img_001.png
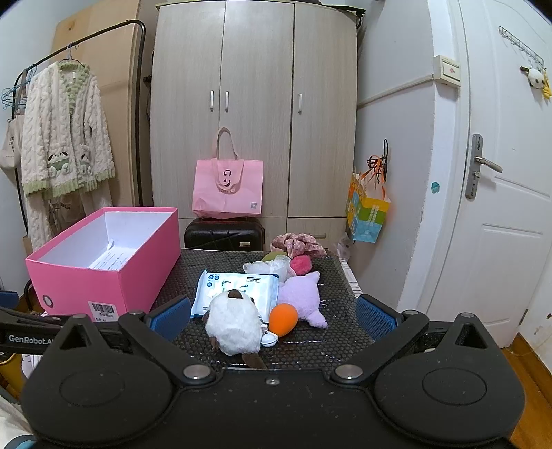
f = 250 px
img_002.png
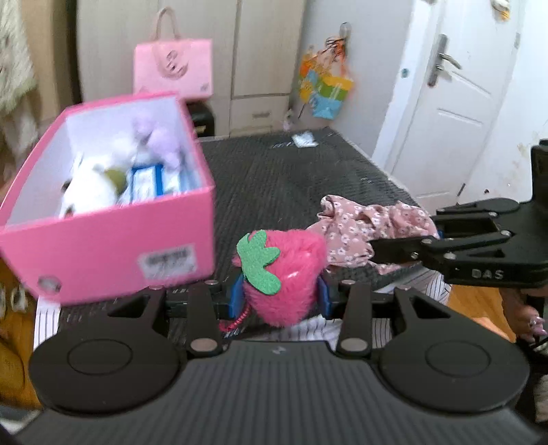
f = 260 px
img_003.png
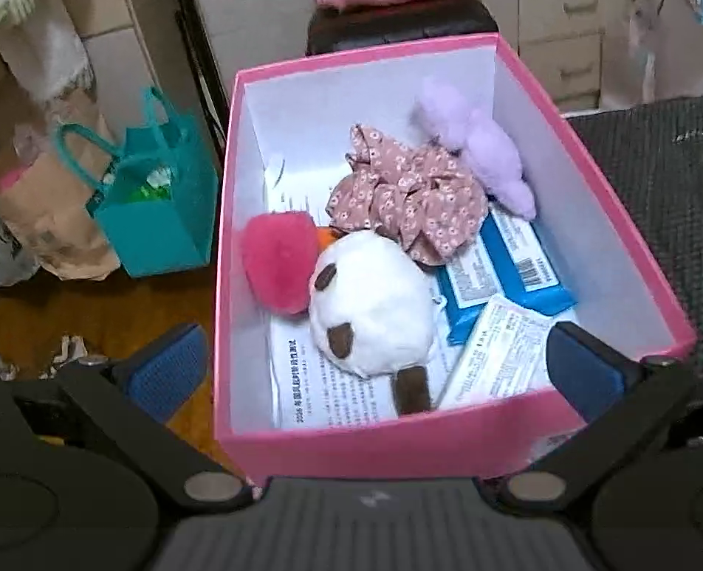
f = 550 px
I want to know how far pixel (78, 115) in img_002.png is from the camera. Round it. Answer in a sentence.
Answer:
The camera sees pixel (78, 115) in img_002.png at a depth of 12 inches.
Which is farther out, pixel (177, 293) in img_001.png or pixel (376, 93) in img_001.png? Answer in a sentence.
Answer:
Looking at pixel (177, 293) in img_001.png and pixel (376, 93) in img_001.png, the one further back is pixel (376, 93) in img_001.png.
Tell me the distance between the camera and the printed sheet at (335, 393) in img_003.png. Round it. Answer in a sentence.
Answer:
The printed sheet at (335, 393) in img_003.png appears at a camera distance of 13 inches.
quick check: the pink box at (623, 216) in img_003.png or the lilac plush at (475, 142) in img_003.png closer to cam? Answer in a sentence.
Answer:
For the pink box at (623, 216) in img_003.png versus the lilac plush at (475, 142) in img_003.png, closer to the camera is the pink box.
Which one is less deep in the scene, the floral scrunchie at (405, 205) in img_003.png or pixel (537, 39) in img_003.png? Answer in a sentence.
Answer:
Looking at the floral scrunchie at (405, 205) in img_003.png and pixel (537, 39) in img_003.png, what sits nearer the lens is the floral scrunchie at (405, 205) in img_003.png.
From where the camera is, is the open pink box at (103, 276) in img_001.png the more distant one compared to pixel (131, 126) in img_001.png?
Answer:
nope
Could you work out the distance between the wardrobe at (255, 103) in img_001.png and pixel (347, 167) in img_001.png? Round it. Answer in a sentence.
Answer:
From the wardrobe at (255, 103) in img_001.png to pixel (347, 167) in img_001.png it is 23 inches.
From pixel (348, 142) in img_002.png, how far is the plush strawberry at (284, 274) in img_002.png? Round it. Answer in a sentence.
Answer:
The Euclidean distance from pixel (348, 142) in img_002.png to the plush strawberry at (284, 274) in img_002.png measures 19 inches.
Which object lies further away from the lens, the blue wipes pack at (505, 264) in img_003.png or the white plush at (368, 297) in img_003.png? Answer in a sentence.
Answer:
Of the blue wipes pack at (505, 264) in img_003.png and the white plush at (368, 297) in img_003.png, the one farther from the camera is the blue wipes pack.
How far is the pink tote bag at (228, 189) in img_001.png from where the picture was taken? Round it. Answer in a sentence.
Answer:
Relative to the camera, the pink tote bag at (228, 189) in img_001.png sits at a depth of 45 inches.
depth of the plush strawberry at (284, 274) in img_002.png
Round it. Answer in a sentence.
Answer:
The plush strawberry at (284, 274) in img_002.png is at a depth of 5 inches.
